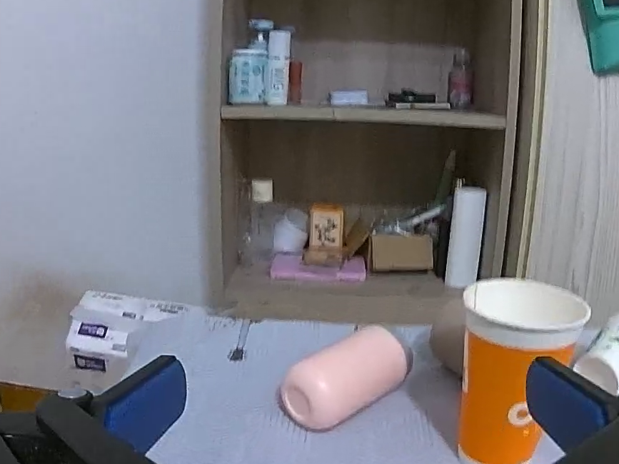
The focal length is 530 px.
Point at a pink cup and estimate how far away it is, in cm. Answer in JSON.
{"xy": [329, 387], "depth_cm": 40.3}
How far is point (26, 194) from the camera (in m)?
1.192
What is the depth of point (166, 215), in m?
1.221
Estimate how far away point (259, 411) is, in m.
0.438
